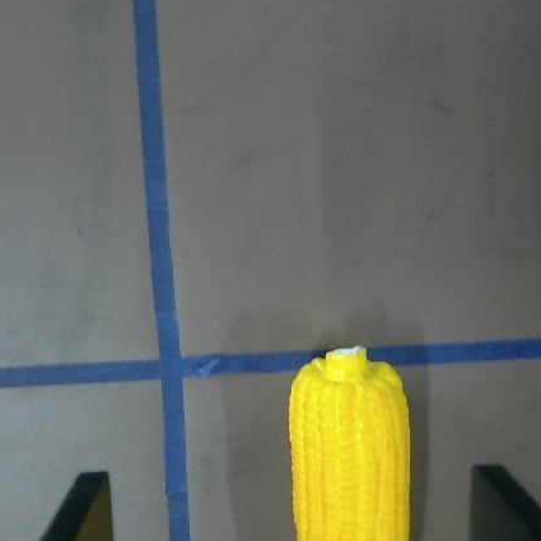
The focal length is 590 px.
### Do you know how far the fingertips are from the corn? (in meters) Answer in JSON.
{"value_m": 0.083}

